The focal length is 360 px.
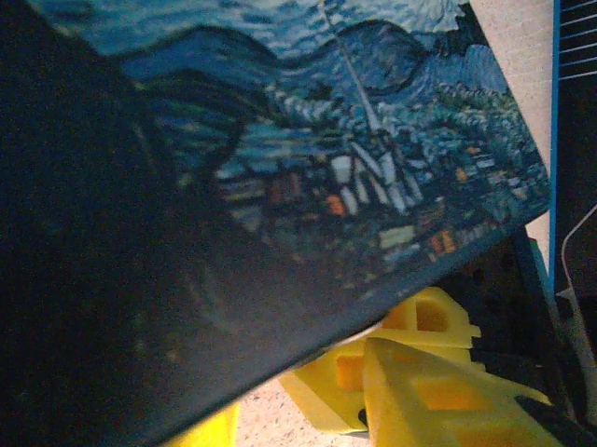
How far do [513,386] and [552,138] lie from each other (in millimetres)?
583

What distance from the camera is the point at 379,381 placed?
0.076 metres

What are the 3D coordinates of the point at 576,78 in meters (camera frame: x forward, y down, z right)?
(0.516, -0.207, 0.399)

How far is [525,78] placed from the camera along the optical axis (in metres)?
0.412

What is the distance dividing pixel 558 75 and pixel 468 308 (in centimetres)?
57.8

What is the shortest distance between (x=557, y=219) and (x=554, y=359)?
56.3 cm

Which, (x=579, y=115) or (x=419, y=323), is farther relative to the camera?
(x=579, y=115)

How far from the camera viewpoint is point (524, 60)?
0.406 meters

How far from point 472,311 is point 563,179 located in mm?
566

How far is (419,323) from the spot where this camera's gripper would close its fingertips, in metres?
0.048

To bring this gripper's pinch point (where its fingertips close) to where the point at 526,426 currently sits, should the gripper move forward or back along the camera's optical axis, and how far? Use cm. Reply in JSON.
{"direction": "back", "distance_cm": 3.9}

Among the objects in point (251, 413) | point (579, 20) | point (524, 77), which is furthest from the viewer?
point (579, 20)

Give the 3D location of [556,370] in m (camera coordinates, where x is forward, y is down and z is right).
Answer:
(0.111, 0.046, 0.080)

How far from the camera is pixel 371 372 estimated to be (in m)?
0.083

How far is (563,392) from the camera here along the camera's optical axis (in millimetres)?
109

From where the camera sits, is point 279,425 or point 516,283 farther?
point 279,425

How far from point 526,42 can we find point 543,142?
134 mm

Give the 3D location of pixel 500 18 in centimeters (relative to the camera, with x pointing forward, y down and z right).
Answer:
(35.2, -20.1, 19.8)

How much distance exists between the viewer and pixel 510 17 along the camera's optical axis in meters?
0.370

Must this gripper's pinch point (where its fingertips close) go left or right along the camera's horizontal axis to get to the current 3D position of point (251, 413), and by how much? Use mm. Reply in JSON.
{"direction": "left", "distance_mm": 25}

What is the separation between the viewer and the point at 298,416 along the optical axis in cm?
20.2

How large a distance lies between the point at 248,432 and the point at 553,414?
157 millimetres

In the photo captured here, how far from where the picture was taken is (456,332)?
0.112m

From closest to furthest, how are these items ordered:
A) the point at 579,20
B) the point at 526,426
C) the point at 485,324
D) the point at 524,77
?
1. the point at 526,426
2. the point at 485,324
3. the point at 524,77
4. the point at 579,20

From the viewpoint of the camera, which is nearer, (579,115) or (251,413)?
(251,413)

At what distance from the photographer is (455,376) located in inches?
2.73

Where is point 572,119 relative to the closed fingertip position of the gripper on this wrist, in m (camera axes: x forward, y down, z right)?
(0.435, -0.186, 0.402)
